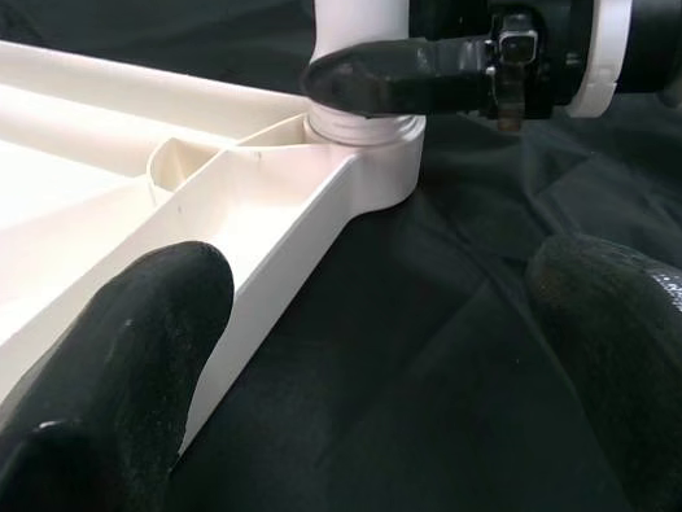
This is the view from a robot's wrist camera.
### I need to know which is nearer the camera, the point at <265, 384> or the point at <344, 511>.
point at <344, 511>

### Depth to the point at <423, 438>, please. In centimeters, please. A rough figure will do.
18

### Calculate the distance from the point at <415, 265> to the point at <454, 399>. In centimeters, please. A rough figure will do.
7

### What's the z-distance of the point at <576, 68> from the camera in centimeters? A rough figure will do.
18

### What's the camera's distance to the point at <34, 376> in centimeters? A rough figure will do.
6

